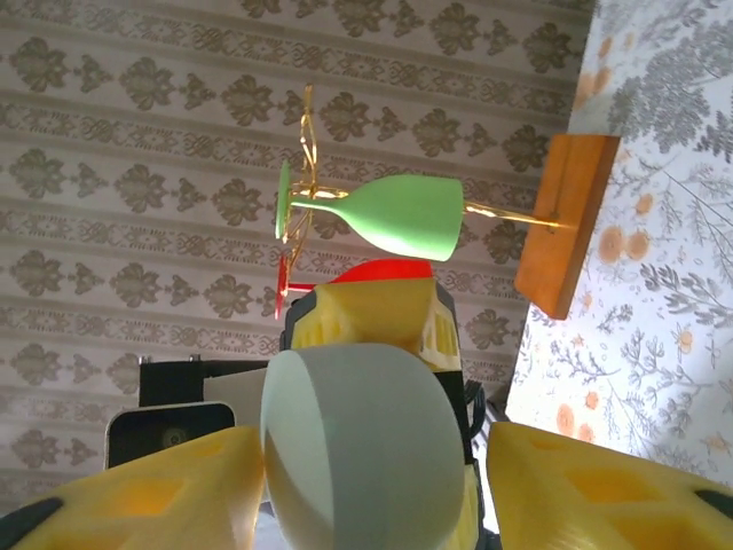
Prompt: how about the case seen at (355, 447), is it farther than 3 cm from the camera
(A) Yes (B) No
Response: A

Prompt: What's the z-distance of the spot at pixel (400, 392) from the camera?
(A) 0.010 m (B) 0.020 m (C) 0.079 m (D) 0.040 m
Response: C

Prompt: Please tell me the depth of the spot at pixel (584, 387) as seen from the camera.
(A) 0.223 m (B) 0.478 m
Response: B

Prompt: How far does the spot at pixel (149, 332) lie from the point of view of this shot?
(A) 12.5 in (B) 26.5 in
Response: B

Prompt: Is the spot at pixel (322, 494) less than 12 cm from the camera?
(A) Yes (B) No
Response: A

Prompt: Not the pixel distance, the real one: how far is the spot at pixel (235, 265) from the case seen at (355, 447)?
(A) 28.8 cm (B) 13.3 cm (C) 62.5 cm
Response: C

